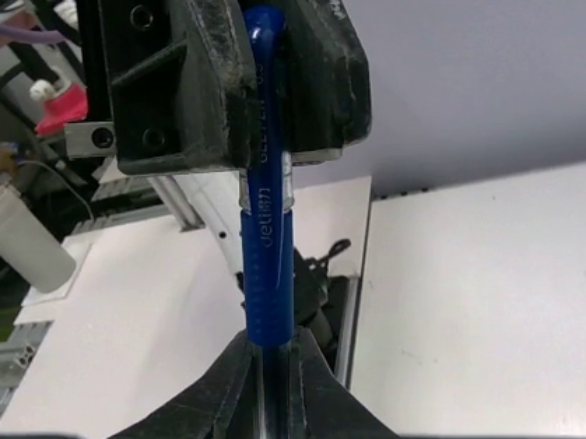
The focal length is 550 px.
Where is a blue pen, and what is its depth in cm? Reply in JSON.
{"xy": [266, 192], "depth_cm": 10.6}
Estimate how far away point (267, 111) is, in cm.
11.1
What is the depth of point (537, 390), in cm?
50.5
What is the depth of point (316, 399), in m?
0.093
